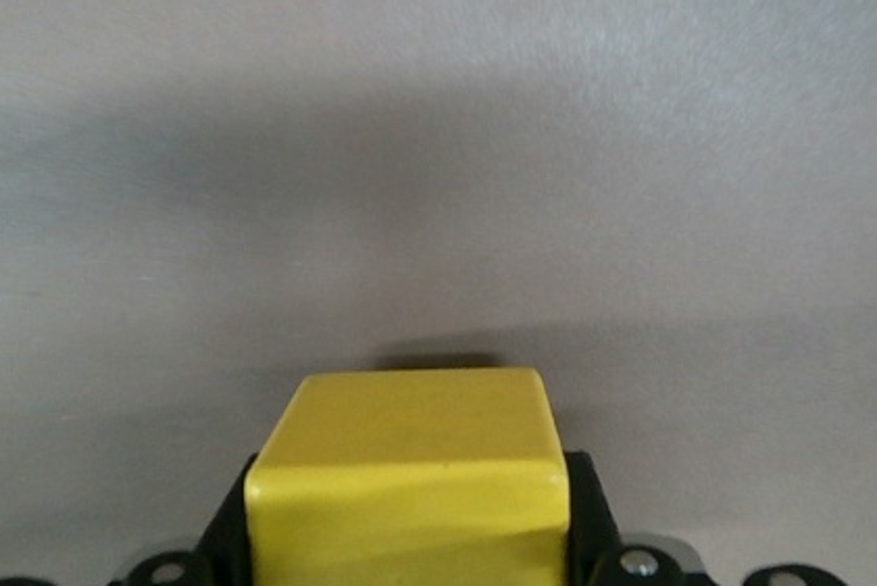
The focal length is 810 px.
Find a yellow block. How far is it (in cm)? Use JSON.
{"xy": [411, 495], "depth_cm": 12.5}
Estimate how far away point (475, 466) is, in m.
0.13
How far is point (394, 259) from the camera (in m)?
0.18
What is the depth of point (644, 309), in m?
0.18
